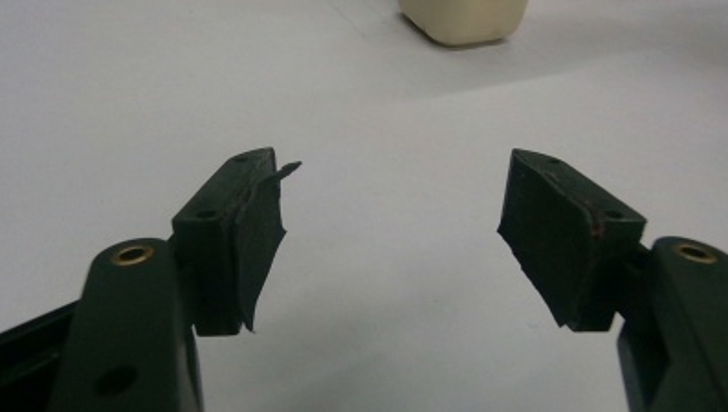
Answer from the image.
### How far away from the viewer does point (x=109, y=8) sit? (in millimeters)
280 mm.

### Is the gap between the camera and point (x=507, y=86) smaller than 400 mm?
Yes.

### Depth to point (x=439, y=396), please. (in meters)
0.128 m.

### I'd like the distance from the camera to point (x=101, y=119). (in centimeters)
20.0 cm.

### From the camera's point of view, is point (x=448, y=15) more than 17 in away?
No.

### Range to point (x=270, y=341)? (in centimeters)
13.5 cm.

